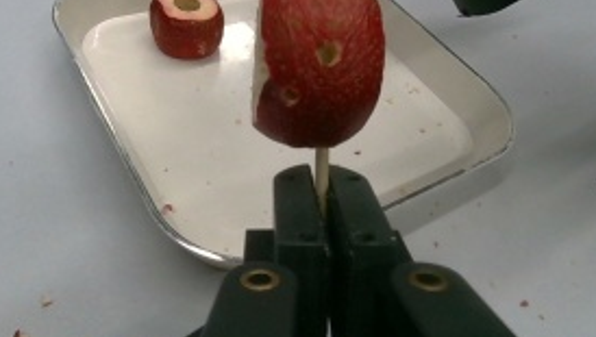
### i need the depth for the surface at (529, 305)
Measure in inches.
6.4

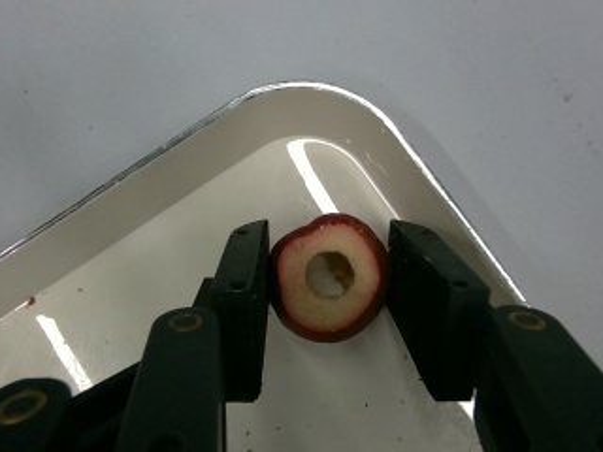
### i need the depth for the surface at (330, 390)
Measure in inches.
4.3

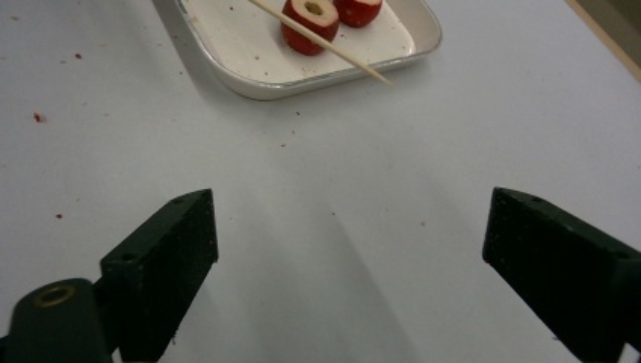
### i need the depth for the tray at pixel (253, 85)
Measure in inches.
5.5

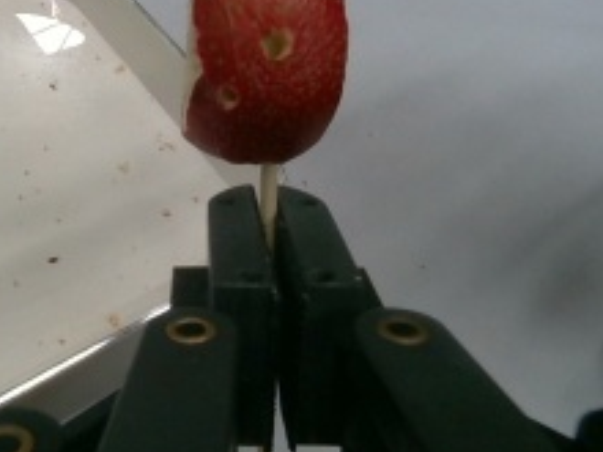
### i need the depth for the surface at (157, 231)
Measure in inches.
6.4

